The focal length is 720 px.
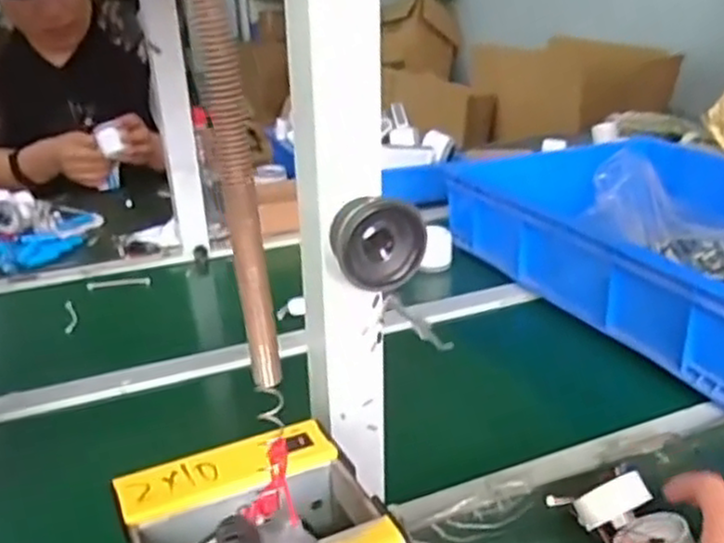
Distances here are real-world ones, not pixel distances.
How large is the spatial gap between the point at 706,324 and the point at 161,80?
767 mm

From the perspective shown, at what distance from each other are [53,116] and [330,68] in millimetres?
1372

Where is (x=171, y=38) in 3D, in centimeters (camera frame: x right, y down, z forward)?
(-25.2, -30.7, 102.6)

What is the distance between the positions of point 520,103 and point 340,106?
7.605 feet

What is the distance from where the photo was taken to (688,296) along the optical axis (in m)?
0.701

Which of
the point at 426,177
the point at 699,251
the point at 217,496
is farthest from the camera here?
the point at 426,177

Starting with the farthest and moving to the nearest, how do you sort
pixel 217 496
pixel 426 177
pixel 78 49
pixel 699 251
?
pixel 78 49 > pixel 426 177 > pixel 699 251 > pixel 217 496

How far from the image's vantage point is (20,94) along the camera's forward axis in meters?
1.588

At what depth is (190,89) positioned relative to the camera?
1.098 m

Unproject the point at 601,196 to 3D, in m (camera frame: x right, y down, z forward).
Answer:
(0.333, -0.102, 1.000)

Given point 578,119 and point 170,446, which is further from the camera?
point 578,119

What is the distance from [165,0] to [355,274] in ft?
2.437

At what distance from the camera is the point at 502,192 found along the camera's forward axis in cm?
101.7

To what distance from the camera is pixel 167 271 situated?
44.88 inches

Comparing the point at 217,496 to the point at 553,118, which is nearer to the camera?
the point at 217,496

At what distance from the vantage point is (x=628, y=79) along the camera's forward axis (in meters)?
2.356

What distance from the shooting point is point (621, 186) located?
1.016m

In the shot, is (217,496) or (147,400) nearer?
(217,496)

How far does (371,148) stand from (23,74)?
1.365 metres

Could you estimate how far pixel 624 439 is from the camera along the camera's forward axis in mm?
636

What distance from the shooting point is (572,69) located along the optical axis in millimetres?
2404

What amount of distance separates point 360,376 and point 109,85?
4.335 ft

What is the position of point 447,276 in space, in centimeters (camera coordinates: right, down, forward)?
(13.0, 0.9, 107.2)
